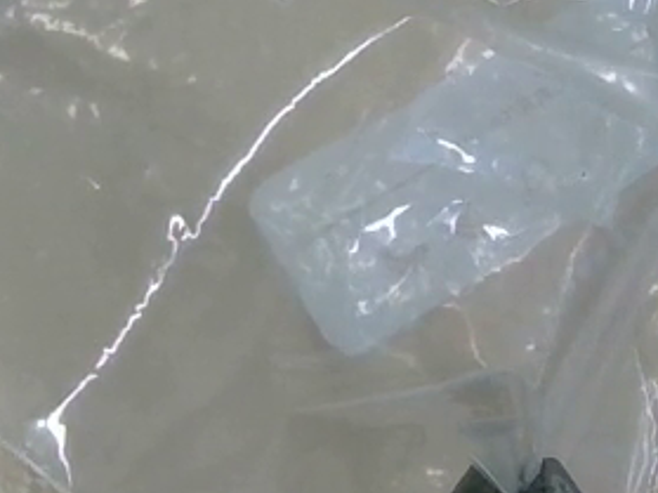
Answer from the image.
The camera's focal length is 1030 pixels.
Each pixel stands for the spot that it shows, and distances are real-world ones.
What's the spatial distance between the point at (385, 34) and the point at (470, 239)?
4.5 centimetres
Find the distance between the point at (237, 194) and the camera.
20.8 centimetres
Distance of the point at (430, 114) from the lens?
20.9 centimetres
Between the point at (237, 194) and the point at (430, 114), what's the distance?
4.2 centimetres
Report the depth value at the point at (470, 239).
20.8 centimetres
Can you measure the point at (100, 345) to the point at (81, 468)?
2.3 centimetres
